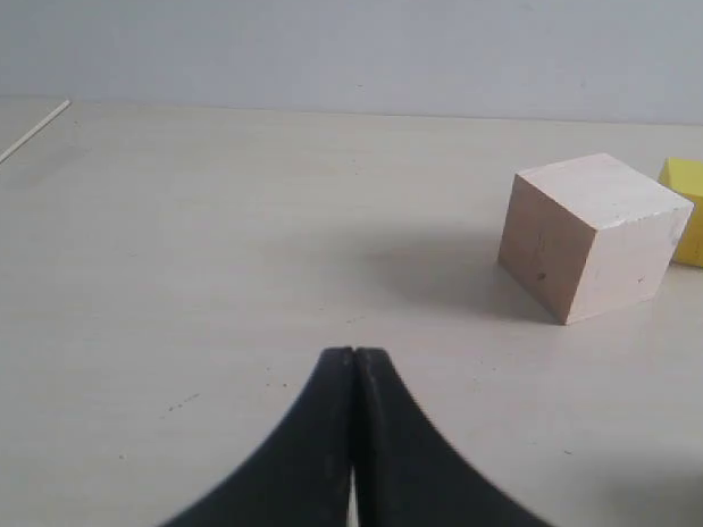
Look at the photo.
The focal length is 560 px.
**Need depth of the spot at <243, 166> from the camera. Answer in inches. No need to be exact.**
22 inches

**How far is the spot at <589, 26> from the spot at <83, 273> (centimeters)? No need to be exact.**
55 centimeters

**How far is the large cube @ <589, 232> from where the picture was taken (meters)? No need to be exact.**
0.34 meters

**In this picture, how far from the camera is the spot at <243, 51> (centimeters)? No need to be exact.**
63 centimeters

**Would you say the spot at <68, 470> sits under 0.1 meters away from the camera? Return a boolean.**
False

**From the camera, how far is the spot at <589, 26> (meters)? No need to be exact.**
0.59 meters

